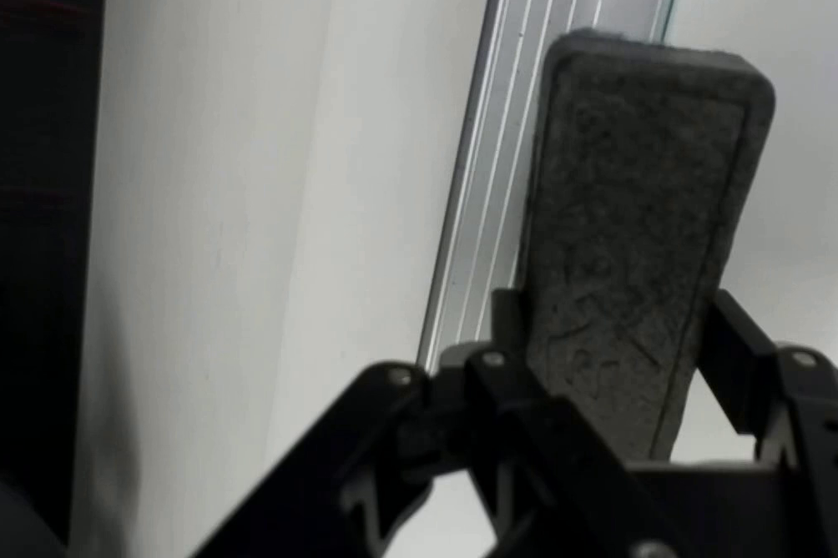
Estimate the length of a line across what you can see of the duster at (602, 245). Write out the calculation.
Actual span ~ 5.2 cm
Edge pixels: (523, 234), (725, 264)
Span in the image = sqrt((725 - 523)**2 + (264 - 234)**2) = 204 px
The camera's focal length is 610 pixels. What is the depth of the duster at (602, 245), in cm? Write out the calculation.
Depth = focal length * actual span / span in the image = 610 * 5.2 / 204 = 15.5 cm
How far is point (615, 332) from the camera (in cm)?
16.7
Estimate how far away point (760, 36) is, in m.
0.253
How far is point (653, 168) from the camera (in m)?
0.152
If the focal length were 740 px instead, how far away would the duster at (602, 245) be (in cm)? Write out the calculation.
Depth = focal length * actual span / span in the image = 740 * 5.2 / 204 = 18.9 cm
